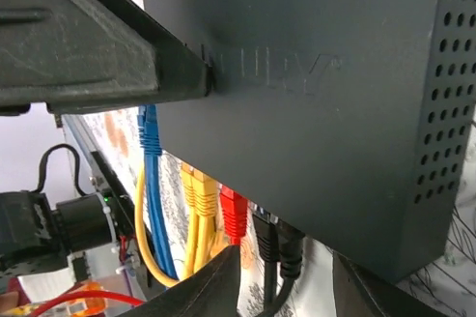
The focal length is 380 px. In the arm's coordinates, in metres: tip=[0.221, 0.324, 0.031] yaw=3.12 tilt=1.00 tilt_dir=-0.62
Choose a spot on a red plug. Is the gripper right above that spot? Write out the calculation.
Red plug: pixel (235, 205)
Going straight down, the gripper lands at: (300, 248)
Gap right in the picture ≈ -0.047 m
Gap up in the picture ≈ 0.005 m
Picture right, in the arm's axes = (cos(yaw), sin(yaw)) = (cos(3.12), sin(3.12)) = (-1.000, 0.022)
Picture up, in the arm's axes = (-sin(yaw), cos(yaw)) = (-0.022, -1.000)
Move = gap right × picture right + gap up × picture up = -0.047 × (-1.000, 0.022) + 0.005 × (-0.022, -1.000) = (0.047, -0.006) m
Goal = tip + move = (0.221, 0.324) + (0.047, -0.006) = (0.268, 0.318) m
Distance to move = √(0.047² + (-0.006)²) = 0.047 m
Lined up (within 0.02 m)? 0.047 ≥ 0.02, so no
